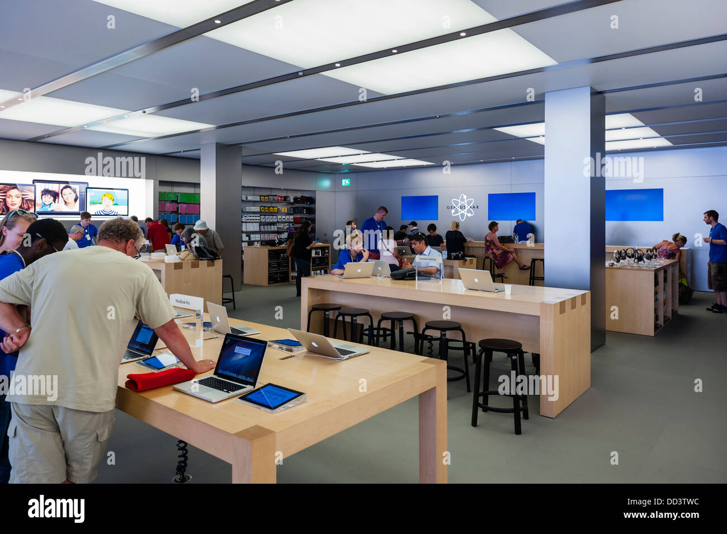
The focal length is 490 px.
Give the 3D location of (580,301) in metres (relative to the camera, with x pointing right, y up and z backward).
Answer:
(1.99, -0.32, -4.48)

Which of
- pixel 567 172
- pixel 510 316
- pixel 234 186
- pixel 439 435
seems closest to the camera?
pixel 439 435

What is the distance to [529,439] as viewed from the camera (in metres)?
3.57

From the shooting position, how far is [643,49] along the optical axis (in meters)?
4.74

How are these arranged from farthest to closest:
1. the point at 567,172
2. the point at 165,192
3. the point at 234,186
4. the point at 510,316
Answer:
the point at 165,192 > the point at 234,186 > the point at 567,172 > the point at 510,316

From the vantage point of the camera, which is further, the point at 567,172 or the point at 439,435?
the point at 567,172

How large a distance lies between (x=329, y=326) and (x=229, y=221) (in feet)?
18.3

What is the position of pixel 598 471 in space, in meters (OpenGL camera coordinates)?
(1.48, -1.28, -3.07)

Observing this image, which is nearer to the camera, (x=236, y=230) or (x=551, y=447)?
(x=551, y=447)

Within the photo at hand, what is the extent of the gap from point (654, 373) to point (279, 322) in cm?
504

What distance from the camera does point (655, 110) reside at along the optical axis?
23.9 ft

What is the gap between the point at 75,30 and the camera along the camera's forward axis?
14.2 ft

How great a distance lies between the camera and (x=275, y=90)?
6293 millimetres

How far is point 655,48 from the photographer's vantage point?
470 cm

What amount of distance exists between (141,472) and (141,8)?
11.5 ft

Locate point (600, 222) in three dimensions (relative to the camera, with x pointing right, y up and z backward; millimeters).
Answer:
(3005, 561, -6215)

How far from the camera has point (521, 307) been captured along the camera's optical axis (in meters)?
4.13

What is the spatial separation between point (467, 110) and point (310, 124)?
8.83 ft

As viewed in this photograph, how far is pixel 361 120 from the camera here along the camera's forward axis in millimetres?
8188

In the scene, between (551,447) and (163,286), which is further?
(163,286)

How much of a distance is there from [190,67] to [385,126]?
13.3ft

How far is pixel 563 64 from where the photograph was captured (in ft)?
17.1

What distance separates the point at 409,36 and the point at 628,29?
75.0 inches
